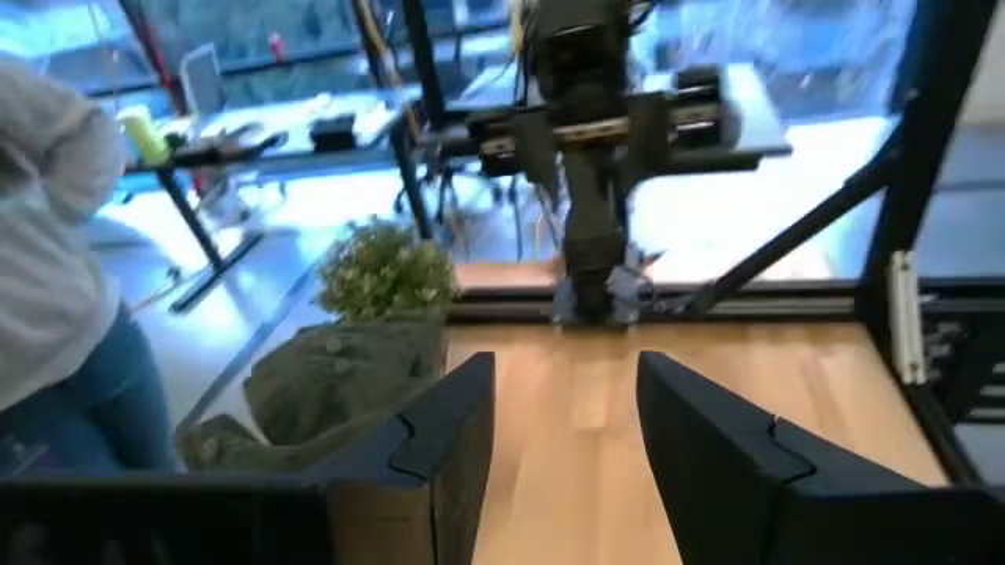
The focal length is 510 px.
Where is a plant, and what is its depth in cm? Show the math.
Position in the image: (385, 273)
Opposite edges: (320, 275), (451, 263)
Size in the image = √((451 − 320)² + (275 − 263)²) = 132 px
Physical size ≈ 16.9 cm
Depth = focal length × physical size ÷ size in the image = 510 × 16.9 ÷ 132 = 65.3 cm
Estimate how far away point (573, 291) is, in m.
0.748
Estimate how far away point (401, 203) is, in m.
3.278
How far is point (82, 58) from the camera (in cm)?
327.4
